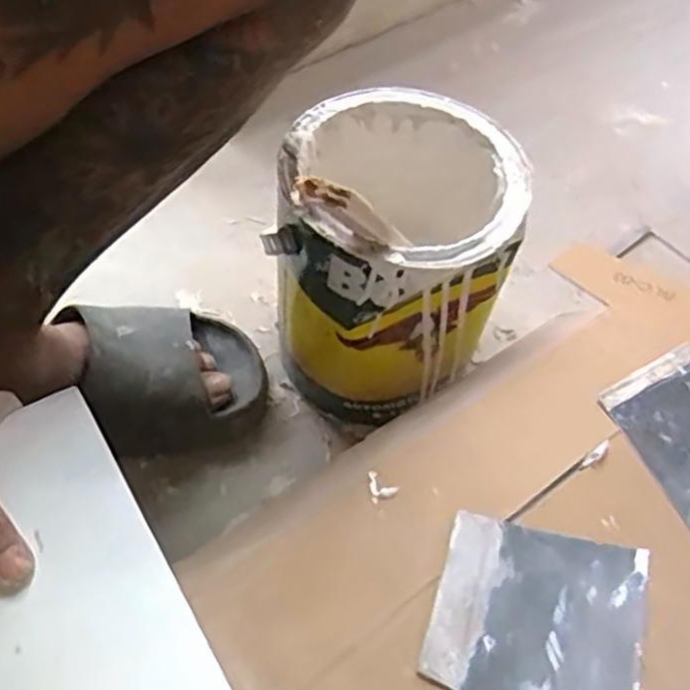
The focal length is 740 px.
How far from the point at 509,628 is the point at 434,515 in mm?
66

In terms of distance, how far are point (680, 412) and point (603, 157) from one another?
459 millimetres

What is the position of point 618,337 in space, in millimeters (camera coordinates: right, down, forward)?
(185, -6, 504)

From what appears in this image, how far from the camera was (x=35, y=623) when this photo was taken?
343mm

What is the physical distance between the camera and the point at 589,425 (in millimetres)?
448

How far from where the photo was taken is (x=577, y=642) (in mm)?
374

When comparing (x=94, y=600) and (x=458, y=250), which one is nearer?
(x=94, y=600)

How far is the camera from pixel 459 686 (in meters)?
0.36

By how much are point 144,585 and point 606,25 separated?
988 millimetres

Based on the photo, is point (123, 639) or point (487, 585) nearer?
point (123, 639)

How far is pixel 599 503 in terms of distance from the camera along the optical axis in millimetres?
413

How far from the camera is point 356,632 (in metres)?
0.37

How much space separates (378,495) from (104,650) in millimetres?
156

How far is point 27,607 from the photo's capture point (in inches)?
13.61

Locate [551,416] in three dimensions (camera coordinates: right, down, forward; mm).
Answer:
(126, 43, 460)

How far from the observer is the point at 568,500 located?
414mm

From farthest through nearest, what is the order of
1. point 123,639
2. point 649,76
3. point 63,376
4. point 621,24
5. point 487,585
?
point 621,24 > point 649,76 > point 63,376 > point 487,585 > point 123,639

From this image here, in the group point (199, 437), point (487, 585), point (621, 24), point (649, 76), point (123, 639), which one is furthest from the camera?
point (621, 24)

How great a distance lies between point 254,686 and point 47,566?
0.370 feet

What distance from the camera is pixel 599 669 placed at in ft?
1.20

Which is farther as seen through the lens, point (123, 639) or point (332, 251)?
point (332, 251)

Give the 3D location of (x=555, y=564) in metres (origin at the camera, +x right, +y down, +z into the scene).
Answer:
(0.108, 0.112, 0.393)

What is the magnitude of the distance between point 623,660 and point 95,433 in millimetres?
290
